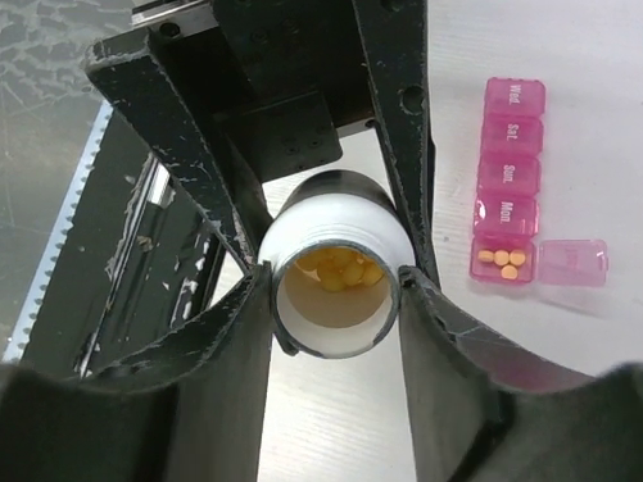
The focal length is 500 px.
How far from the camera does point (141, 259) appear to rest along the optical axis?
0.37m

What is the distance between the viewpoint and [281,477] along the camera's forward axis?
0.32 metres

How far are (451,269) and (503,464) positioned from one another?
280mm

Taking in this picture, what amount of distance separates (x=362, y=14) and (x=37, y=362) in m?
0.34

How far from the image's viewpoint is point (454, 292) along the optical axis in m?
0.33

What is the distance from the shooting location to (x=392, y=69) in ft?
0.48

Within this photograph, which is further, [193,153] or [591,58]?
[591,58]

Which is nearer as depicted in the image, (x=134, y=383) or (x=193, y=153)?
(x=134, y=383)

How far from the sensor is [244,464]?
98 millimetres

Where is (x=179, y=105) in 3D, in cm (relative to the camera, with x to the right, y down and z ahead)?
(-4.2, -4.0, 14.8)

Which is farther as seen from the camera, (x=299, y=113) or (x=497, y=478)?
(x=299, y=113)

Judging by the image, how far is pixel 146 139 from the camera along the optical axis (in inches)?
6.06

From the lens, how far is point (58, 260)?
380 mm

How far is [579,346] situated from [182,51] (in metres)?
0.28

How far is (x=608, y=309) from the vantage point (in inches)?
12.14

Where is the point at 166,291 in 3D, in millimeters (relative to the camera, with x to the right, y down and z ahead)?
(-110, 36, 362)

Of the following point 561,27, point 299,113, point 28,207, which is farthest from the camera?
point 28,207

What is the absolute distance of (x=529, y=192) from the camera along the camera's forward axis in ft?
1.03

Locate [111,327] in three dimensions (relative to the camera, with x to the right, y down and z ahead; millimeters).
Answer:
(-148, 61, 361)

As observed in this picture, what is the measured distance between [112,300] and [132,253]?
0.119ft

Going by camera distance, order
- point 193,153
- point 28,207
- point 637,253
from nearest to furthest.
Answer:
point 193,153
point 637,253
point 28,207

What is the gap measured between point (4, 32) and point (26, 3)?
1.33 inches

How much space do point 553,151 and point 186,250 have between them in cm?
26.9
